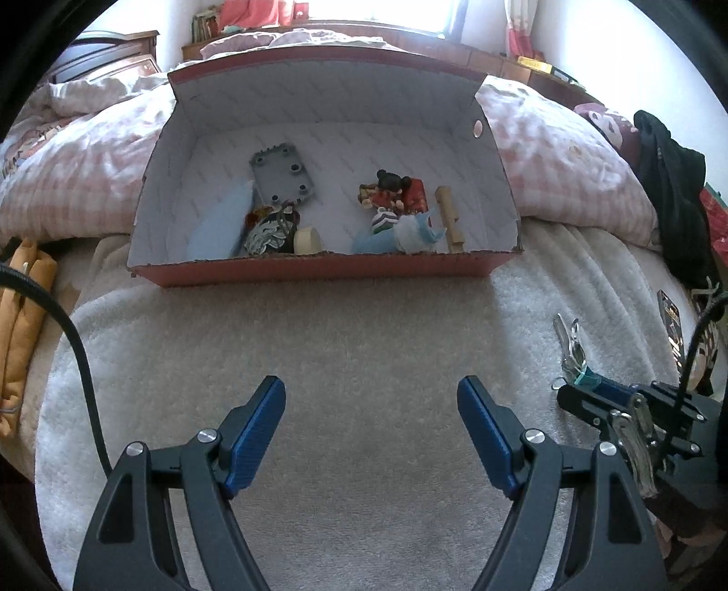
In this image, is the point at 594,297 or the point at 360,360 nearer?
the point at 360,360

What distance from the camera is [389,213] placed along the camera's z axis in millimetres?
196

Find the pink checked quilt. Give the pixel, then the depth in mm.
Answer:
(569,159), 257 mm

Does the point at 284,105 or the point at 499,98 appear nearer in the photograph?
the point at 284,105

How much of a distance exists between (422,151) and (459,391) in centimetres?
22.3

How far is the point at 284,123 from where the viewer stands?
0.221m

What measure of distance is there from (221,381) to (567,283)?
29.9cm

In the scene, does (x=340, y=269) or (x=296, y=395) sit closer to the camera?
(x=296, y=395)

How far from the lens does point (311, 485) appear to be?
0.116 m

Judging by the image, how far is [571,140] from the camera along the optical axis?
0.279 m

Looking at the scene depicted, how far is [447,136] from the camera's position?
0.246 metres

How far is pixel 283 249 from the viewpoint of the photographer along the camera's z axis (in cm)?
16.5

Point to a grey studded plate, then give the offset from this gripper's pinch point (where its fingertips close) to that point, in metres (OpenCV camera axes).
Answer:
(283, 175), offset (-0.071, -0.142, 0.075)

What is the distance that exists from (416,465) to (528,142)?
1.138ft

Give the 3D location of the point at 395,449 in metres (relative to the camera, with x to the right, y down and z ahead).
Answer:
(0.013, 0.076, 0.132)

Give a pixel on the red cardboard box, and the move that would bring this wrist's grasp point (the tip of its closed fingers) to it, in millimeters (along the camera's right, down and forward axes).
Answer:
[319,273], offset (-33, -55, 47)

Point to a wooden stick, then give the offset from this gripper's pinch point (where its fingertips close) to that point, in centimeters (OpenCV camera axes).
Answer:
[449,218], offset (6.6, -10.6, 8.5)

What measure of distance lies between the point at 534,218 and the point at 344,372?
276 millimetres

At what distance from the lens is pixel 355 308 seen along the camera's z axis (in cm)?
18.4

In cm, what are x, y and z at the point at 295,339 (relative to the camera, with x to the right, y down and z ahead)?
(-4.6, 2.1, 16.6)

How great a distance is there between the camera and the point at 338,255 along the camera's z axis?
0.504 feet
